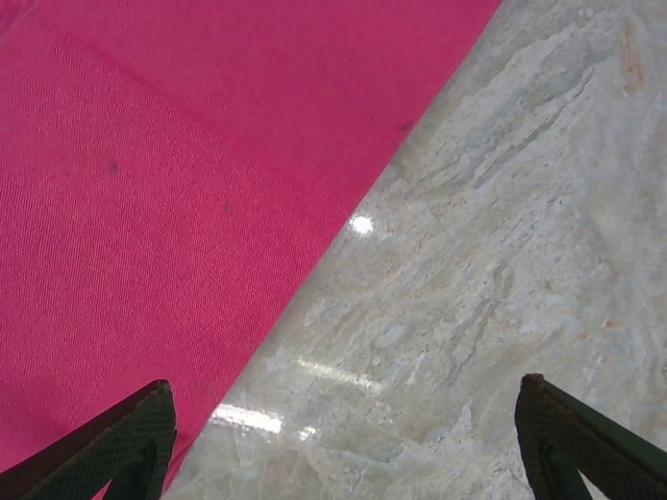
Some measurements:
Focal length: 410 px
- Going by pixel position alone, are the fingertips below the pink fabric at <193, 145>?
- Yes.
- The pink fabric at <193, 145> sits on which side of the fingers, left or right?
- Left.
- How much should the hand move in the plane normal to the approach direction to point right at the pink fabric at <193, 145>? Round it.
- Left 4 in, up 1 in.
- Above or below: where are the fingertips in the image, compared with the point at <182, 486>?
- Above.
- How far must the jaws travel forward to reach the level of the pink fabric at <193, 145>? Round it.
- 7 in.
